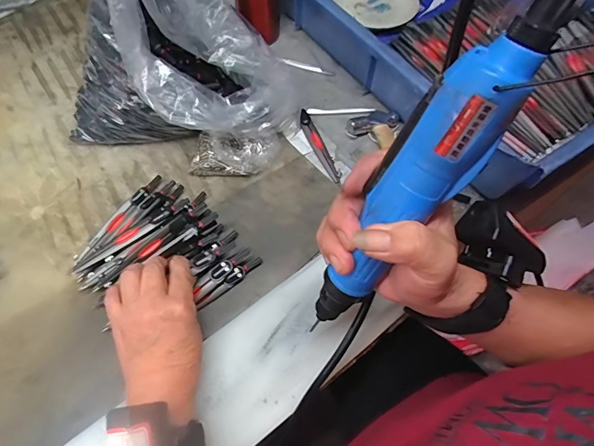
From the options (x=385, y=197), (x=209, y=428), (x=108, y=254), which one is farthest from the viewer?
(x=108, y=254)

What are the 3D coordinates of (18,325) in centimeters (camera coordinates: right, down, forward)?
(-26.8, 9.9, 36.1)

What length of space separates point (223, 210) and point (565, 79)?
0.405 m

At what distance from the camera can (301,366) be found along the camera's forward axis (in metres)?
0.345

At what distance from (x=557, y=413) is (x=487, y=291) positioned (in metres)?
0.077

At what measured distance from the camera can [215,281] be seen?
1.211ft

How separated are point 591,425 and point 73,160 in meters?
0.506

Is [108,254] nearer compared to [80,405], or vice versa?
[80,405]

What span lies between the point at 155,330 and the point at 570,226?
0.899 meters

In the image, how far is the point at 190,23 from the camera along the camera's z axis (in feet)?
1.123

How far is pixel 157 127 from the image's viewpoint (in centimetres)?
43.3

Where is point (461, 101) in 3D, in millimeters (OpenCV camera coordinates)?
(71, -53, 177)

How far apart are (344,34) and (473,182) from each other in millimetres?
231

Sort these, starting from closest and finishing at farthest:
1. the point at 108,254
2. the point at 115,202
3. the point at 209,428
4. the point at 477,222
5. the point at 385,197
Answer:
the point at 385,197 < the point at 477,222 < the point at 209,428 < the point at 108,254 < the point at 115,202

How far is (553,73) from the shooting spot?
47.6 centimetres

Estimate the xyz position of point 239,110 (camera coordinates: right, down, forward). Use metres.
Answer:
(-0.062, -0.119, 0.416)

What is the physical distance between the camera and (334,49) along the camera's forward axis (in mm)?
533

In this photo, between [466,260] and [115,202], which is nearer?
[466,260]

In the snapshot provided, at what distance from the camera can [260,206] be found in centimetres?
42.6

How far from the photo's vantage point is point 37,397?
334 mm

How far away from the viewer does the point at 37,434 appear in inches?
12.58

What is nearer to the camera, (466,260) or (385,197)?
(385,197)

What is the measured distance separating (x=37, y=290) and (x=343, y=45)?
44.7cm
